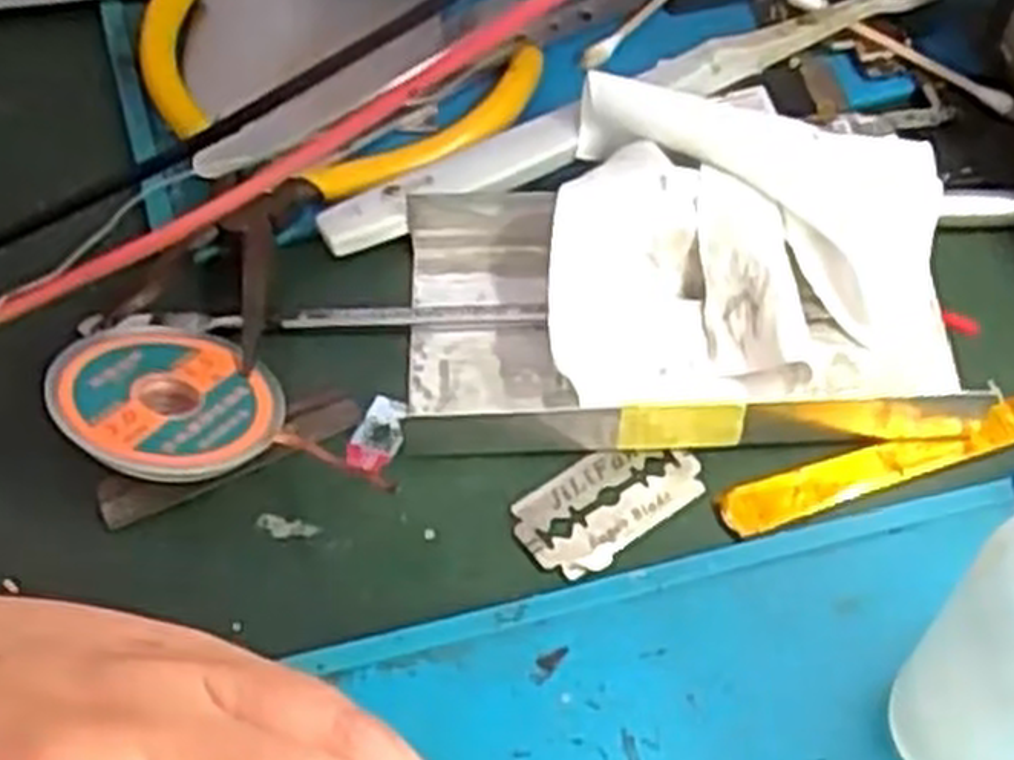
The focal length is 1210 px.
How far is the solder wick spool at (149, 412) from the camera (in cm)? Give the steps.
Edges: (45, 377), (280, 432)
Actual size ≈ 5.1 cm
Apparent size = sqrt((280 - 45)^2 + (432 - 377)^2) = 241 px
Depth = focal length * actual size / apparent size = 1210 * 5.1 / 241 = 25.6 cm
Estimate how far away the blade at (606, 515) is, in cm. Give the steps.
Edges: (535, 563), (696, 455)
Actual size ≈ 4.1 cm
Apparent size = sqrt((696 - 535)^2 + (563 - 455)^2) = 194 px
Depth = focal length * actual size / apparent size = 1210 * 4.1 / 194 = 25.6 cm
